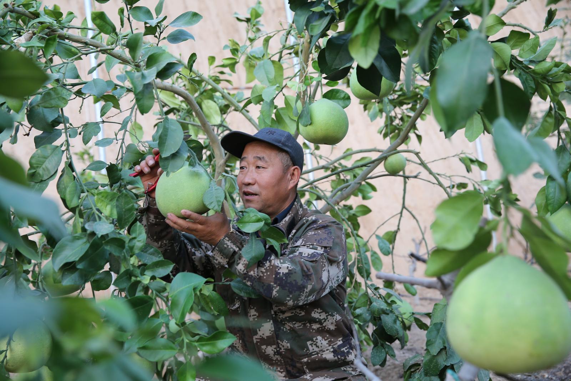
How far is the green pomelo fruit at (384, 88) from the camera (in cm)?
167.7
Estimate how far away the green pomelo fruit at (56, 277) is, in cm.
115.8
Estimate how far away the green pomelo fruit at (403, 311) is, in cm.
240.8
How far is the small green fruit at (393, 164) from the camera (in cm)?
233.4
